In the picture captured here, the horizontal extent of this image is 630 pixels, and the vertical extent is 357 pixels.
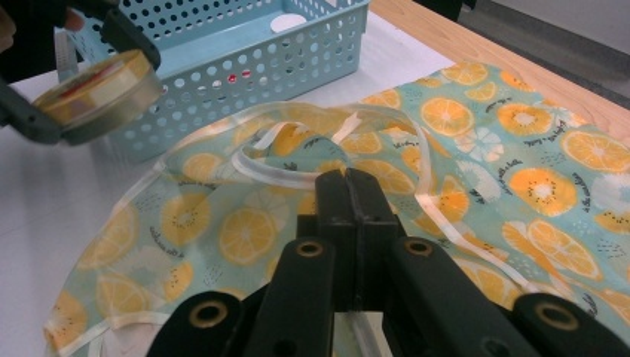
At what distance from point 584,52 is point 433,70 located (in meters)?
1.42

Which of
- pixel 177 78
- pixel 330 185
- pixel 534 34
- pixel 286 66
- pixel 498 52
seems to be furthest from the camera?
pixel 534 34

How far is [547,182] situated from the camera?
0.866 feet

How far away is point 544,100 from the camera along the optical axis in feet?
1.05

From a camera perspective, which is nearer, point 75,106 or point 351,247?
point 351,247

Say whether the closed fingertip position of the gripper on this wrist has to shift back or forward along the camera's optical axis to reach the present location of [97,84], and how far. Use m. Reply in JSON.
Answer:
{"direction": "forward", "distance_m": 0.053}

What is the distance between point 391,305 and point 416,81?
0.32 metres

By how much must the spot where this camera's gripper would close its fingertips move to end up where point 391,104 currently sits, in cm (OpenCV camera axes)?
(7.0, -8.1, 21.8)

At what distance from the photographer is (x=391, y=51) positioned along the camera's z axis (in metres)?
0.40

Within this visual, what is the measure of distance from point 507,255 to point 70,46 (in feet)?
1.41

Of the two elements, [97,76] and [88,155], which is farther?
[88,155]

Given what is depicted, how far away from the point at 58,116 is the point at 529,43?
72.12 inches

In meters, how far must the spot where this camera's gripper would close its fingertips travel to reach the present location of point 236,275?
0.15

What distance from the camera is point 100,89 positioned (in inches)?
6.48

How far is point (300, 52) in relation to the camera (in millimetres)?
321

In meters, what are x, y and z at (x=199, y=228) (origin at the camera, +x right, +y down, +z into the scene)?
(-0.086, 0.038, 0.241)

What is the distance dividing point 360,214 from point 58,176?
0.35m

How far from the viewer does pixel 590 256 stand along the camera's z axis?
8.94 inches

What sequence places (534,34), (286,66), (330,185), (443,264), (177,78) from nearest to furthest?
(443,264) → (330,185) → (177,78) → (286,66) → (534,34)

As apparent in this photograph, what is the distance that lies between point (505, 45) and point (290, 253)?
6.004 ft

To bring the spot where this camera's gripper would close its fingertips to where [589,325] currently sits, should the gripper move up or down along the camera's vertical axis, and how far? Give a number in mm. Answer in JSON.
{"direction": "down", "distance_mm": 18}

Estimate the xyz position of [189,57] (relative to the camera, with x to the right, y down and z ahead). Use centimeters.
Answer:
(-16.6, -16.1, 42.8)

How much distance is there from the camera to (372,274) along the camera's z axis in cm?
8.1

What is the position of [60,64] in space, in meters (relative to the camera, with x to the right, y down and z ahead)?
(-0.230, -0.103, 0.290)

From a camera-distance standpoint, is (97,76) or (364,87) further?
(364,87)

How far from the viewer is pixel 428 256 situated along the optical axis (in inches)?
2.74

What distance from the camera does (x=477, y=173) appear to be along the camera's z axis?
0.909 feet
